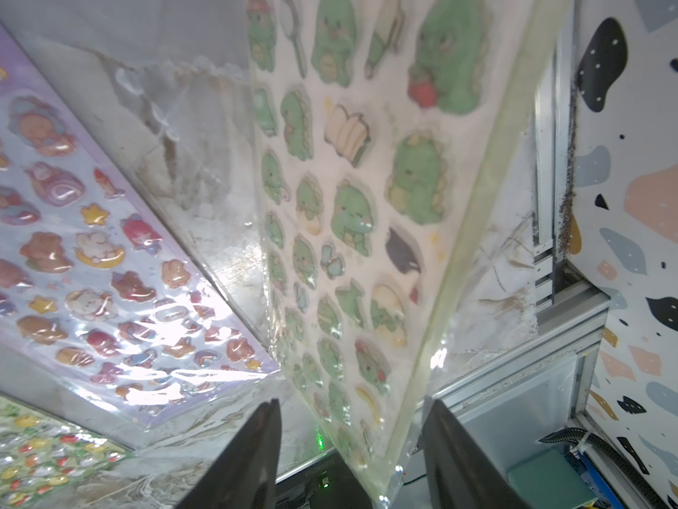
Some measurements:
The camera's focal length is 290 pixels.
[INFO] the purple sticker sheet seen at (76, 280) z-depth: 12.8 cm
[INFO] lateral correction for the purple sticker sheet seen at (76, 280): left
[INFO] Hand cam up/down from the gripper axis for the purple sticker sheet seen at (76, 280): up
